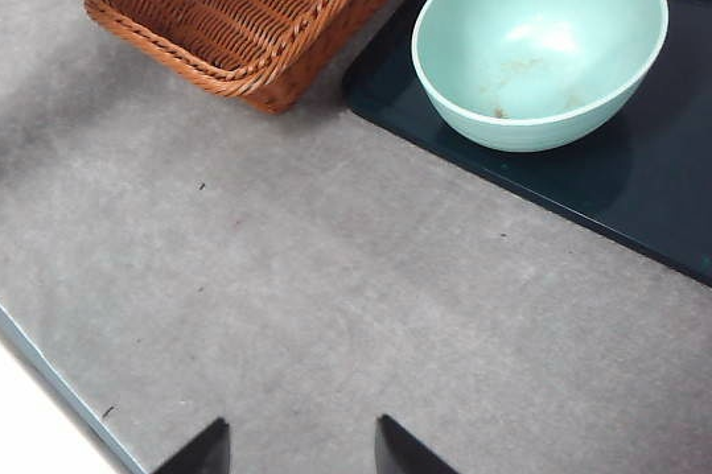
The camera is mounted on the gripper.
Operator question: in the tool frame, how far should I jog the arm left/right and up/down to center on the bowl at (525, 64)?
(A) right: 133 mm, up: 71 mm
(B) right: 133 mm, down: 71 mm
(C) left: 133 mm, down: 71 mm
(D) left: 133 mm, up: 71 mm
A
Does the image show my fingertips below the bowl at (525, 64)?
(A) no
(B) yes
B
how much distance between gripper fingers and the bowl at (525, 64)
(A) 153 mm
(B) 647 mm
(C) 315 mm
C
